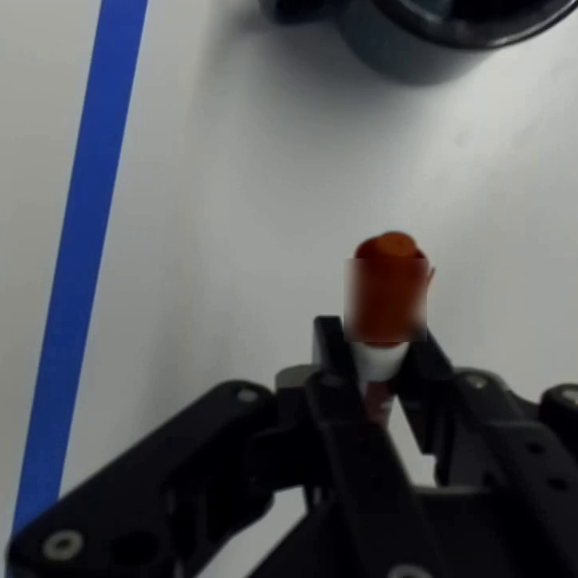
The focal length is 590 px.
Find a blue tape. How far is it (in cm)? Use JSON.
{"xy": [46, 470], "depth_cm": 33.5}
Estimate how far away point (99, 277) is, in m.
0.321
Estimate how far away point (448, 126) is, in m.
0.306
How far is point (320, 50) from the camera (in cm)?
30.3
